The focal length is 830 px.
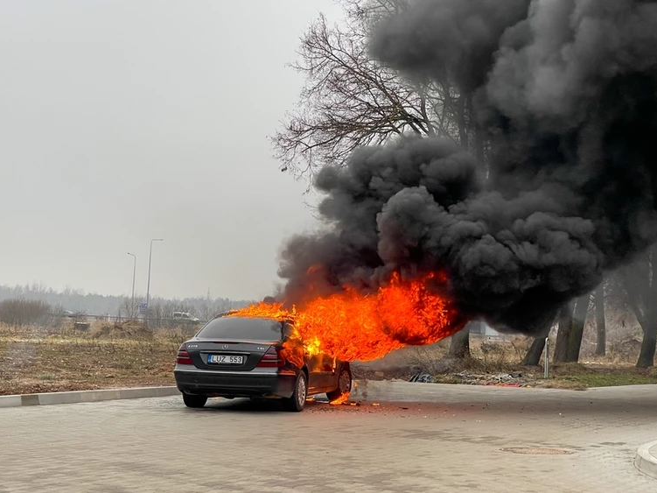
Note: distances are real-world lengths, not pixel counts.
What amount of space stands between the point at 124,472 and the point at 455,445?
4532 mm

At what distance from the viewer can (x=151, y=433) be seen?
35.5 feet

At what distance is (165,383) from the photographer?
18585 millimetres

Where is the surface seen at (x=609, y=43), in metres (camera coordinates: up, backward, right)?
(3.80, -15.40, 5.26)

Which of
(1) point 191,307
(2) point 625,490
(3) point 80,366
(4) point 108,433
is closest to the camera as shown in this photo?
(2) point 625,490

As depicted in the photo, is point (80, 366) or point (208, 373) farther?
point (80, 366)

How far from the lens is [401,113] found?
28.1 metres

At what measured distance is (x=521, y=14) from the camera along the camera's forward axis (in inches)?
705

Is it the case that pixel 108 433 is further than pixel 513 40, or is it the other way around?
pixel 513 40

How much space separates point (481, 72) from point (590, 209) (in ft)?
13.5

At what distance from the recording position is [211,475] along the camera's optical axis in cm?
773

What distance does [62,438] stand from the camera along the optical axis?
1002 cm

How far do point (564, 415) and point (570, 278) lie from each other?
2576 millimetres

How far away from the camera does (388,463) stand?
8.78m

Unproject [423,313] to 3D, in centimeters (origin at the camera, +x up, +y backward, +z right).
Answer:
(-130, -1600, 185)

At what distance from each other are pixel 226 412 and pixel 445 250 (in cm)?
494

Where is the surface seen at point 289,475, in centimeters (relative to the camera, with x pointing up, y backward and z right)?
(-216, -784, -37)

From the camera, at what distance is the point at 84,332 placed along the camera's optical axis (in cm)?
4356

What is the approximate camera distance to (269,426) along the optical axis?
12010 mm

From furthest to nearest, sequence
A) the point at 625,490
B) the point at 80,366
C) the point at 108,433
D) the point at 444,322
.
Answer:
the point at 80,366 > the point at 444,322 > the point at 108,433 > the point at 625,490

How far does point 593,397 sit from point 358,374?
23.7ft

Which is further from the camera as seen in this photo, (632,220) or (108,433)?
(632,220)

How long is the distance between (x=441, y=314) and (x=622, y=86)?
5676 millimetres
